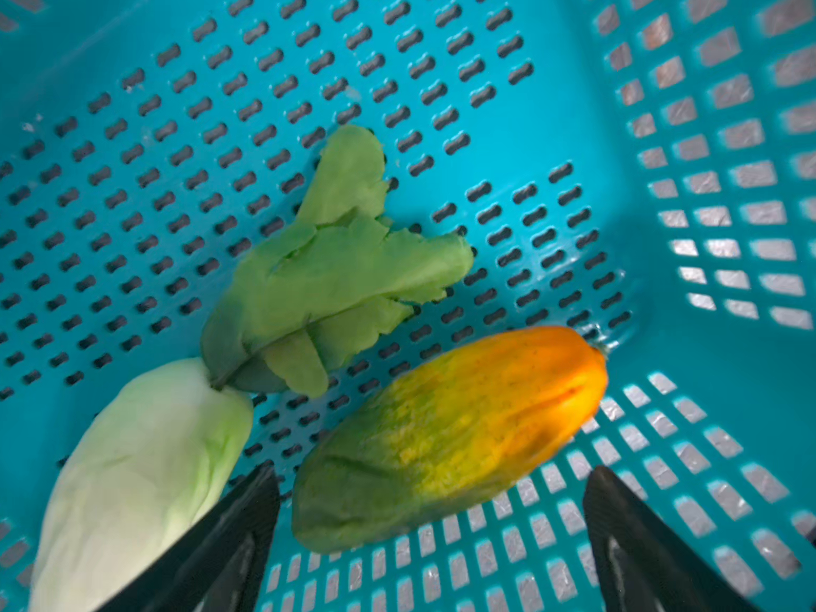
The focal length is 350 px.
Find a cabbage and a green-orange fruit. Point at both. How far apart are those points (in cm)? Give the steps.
Cabbage: pixel (147, 475), depth ≈ 12.0 cm
Green-orange fruit: pixel (454, 431), depth ≈ 11.9 cm
Offset across the image ≈ 10.6 cm
Depth offset = 12.0 - 11.9 = 0.1 cm
Total distance = √(offset across the image² + depth offset²) = √(10.6² + 0.1²) = 10.6 cm
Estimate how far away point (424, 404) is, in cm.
12.4
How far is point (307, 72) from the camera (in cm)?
13.5
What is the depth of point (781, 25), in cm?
8.3
